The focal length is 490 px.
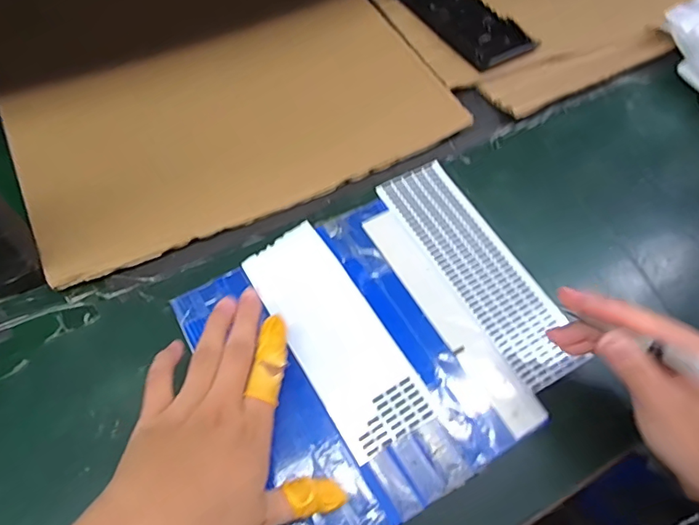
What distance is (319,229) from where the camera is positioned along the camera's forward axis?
1.279 feet

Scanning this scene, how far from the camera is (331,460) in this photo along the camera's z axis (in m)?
0.312

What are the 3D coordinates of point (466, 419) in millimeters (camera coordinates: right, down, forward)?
(77, 105, 333)

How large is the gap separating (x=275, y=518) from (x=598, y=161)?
411 mm

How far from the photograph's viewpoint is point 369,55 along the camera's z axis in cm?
50.5

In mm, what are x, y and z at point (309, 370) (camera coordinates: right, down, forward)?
(-28, 74, 335)

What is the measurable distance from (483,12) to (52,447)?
560 mm

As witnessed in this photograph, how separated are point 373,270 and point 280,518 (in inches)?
7.31

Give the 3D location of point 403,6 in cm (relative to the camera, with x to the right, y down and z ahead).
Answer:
(5.6, -27.4, 52.7)

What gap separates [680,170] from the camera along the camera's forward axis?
1.586ft

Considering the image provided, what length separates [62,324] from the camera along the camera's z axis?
1.125ft

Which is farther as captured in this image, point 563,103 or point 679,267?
point 563,103

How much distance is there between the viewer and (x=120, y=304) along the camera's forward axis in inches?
13.98

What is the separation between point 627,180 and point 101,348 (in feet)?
1.531

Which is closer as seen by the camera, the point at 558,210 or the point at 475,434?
the point at 475,434

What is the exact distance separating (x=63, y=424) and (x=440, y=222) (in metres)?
0.319

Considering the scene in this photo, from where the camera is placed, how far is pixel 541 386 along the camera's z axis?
361 millimetres

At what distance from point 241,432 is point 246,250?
0.165m

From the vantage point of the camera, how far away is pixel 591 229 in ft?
1.414

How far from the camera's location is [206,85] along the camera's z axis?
518 mm

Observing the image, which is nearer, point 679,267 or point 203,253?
point 203,253

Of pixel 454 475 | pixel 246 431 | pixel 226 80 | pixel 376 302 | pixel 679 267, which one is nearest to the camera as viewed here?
pixel 246 431

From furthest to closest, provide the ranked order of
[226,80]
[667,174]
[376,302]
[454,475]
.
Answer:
[226,80] > [667,174] > [376,302] > [454,475]
